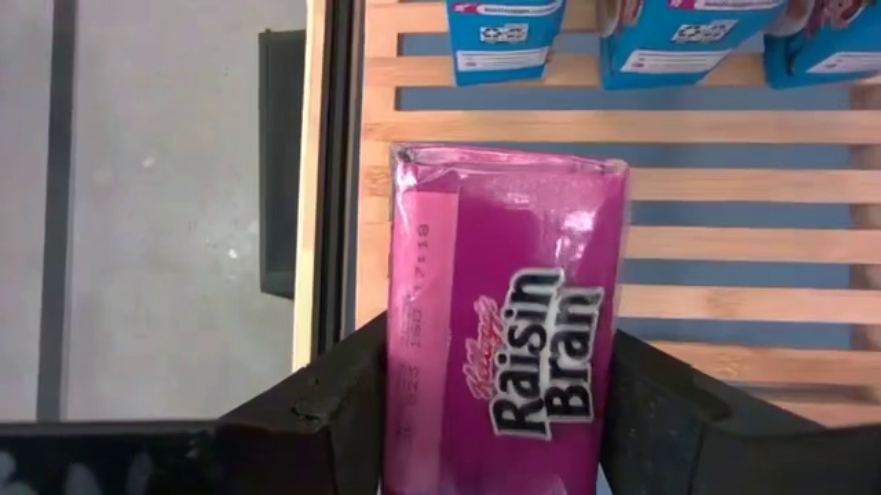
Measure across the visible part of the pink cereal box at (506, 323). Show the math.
True span ≈ 3.9 cm
Opposite edges: (387, 318), (613, 328)
Span in the image = √((613 - 387)² + (328 - 318)²) = 226 px
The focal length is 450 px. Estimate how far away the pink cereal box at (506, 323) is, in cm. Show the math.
Depth = focal length × true span / span in the image = 450 × 3.9 / 226 = 7.8 cm
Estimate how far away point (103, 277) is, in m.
1.257
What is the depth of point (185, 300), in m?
1.231
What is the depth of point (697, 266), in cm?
20.1
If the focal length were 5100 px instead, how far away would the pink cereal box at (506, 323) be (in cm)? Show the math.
Depth = focal length × true span / span in the image = 5100 × 3.9 / 226 = 88.0 cm
